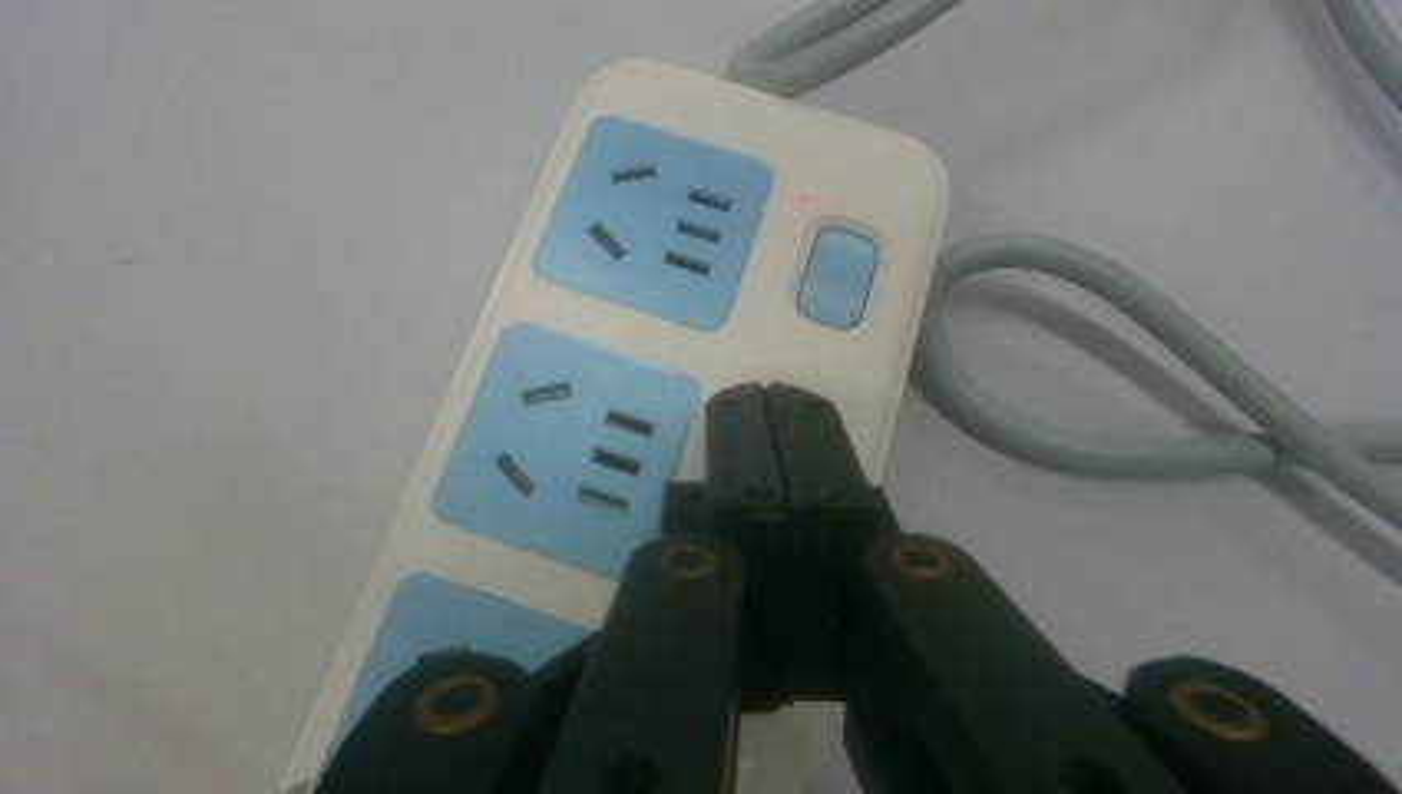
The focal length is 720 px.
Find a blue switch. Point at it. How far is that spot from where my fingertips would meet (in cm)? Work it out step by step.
Where the fingertips would meet: at (756, 438), depth ≈ 11.2 cm
Blue switch: at (834, 276), depth ≈ 12.3 cm
Forward = object depth - fingertip depth = 12.3 - 11.2 = 1.1 cm
Right of the fingertips ≈ 1.4 cm
Down from the fingertips ≈ -2.7 cm
Straight-line distance = √(forward² + right² + down²) = √(1.1² + 1.4² + (-2.7)²) = 3.2 cm
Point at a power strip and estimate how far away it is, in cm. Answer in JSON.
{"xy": [662, 329], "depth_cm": 11.9}
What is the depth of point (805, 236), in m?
0.125
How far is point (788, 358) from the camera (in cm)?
11.9
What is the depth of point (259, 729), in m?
0.128
